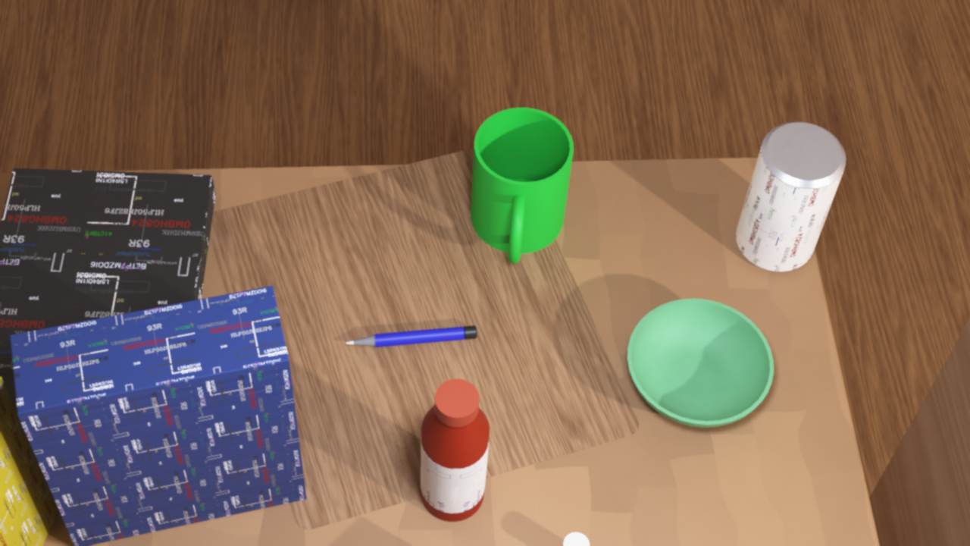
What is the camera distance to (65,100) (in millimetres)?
2562

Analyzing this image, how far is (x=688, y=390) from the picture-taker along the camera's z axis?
1.20 m

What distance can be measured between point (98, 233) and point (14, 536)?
0.28 m

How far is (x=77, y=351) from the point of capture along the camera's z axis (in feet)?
3.19

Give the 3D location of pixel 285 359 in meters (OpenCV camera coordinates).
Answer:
(-0.127, 0.055, 0.974)

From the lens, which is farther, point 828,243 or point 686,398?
point 828,243

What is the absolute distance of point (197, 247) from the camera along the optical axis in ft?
4.04

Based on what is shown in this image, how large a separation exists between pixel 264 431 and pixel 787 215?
44.8 cm

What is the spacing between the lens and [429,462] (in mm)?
1073

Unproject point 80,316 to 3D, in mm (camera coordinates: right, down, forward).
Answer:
(-314, 34, 1191)

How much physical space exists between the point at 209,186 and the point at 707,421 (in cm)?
45.0

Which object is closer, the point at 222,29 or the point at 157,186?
the point at 157,186

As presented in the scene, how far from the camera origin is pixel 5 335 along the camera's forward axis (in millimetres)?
1178

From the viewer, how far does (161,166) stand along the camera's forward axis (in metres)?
2.49

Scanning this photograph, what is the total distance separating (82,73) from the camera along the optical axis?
259.7 centimetres

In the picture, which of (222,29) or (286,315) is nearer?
(286,315)

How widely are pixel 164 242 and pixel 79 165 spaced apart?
1.32 metres

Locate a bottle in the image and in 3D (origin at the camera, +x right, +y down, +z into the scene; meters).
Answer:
(454, 453), at (-0.021, 0.123, 1.050)

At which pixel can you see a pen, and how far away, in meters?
[417, 337], 1.213 meters
